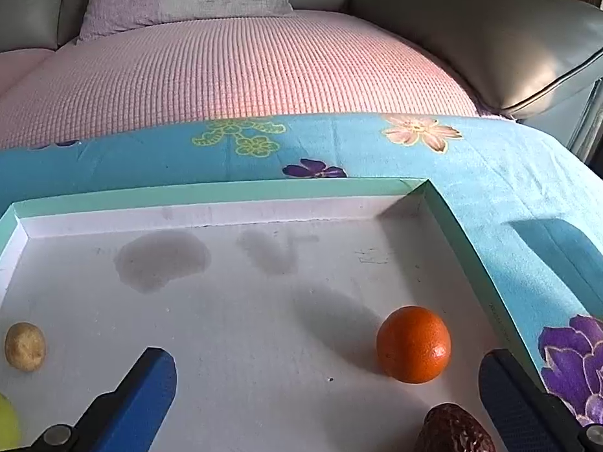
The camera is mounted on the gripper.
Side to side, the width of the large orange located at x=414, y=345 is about 34 mm.
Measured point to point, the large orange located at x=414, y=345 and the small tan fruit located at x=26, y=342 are 185 mm apart.
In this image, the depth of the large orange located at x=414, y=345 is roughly 163 mm.
